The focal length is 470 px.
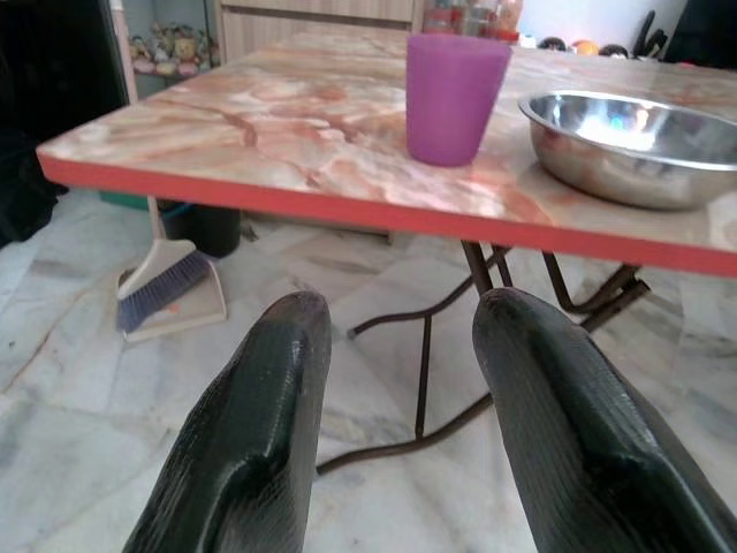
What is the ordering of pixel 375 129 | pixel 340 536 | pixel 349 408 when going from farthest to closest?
pixel 349 408
pixel 340 536
pixel 375 129

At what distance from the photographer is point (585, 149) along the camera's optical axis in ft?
0.983

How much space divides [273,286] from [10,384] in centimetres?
66.2

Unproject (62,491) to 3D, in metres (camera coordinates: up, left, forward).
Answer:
(-0.393, 0.573, 0.864)

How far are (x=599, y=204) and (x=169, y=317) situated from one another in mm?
1189

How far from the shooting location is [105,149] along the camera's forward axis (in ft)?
1.037

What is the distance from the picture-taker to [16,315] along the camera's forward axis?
1.223 meters

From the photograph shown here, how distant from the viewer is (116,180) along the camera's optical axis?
30.4cm

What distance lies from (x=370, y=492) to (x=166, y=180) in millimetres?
786

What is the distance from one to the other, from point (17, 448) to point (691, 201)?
116.3 cm

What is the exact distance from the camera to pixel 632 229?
28.0 centimetres

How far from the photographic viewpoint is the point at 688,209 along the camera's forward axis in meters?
0.301

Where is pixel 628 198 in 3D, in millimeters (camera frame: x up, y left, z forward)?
(51, -165, 304)

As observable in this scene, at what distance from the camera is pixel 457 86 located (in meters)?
0.305

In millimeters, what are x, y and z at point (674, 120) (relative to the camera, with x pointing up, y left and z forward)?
(125, -238, 370)

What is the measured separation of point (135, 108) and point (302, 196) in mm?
209

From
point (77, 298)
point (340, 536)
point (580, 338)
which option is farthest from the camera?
point (77, 298)

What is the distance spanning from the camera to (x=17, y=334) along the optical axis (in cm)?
116.6

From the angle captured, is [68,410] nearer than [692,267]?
No

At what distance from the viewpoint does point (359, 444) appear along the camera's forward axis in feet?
3.259

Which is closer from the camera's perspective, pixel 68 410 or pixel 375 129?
pixel 375 129

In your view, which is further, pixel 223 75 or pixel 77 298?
pixel 77 298

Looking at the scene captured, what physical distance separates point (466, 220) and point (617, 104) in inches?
8.16
